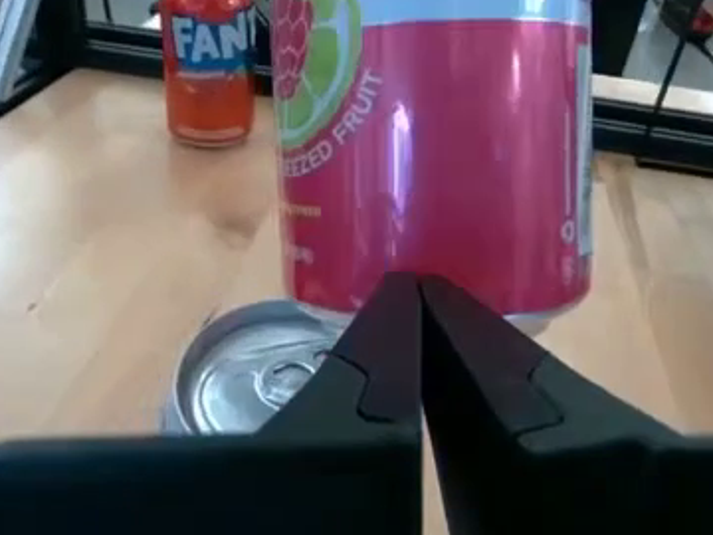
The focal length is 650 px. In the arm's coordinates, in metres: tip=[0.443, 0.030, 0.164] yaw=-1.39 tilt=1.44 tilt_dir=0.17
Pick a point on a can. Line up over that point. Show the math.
Can: at (434, 80)
Going straight down, the gripper lands at: (414, 308)
Gap right in the picture: about -0.001 m
Gap up in the picture: about 0.014 m
Picture right, in the arm's axes = (cos(yaw), sin(yaw)) = (cos(-1.39), sin(-1.39)) = (0.180, -0.984)
Picture up, in the arm's axes = (-sin(yaw), cos(yaw)) = (0.984, 0.180)
Move = gap right * picture right + gap up * picture up = -0.001 * (0.180, -0.984) + 0.014 * (0.984, 0.180) = (0.014, 0.004) m
Goal = tip + move = (0.443, 0.030) + (0.014, 0.004) = (0.457, 0.034) m
Distance to move = sqrt(0.014^2 + 0.004^2) = 0.015 m
Lined up before the move (within 0.02 m)? 0.015 < 0.02, so yes
